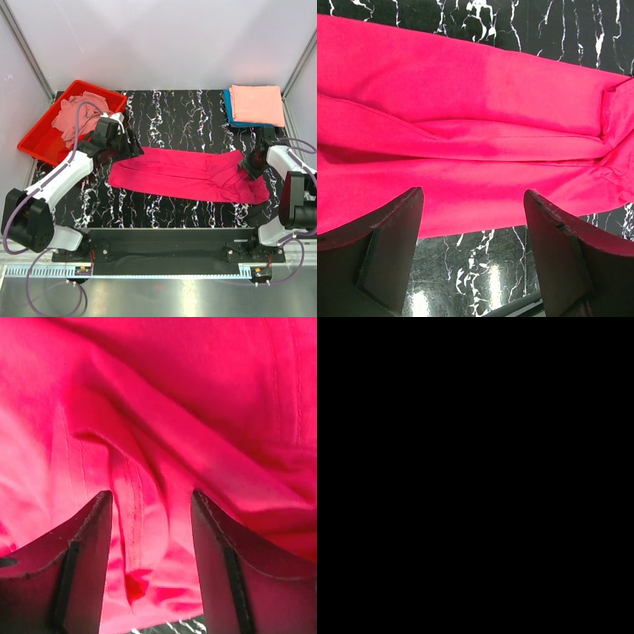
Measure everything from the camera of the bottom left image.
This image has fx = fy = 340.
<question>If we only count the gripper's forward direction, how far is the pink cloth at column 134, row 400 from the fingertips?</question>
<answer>Approx. 2.1 cm</answer>
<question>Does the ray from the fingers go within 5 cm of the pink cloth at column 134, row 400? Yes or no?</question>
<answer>Yes</answer>
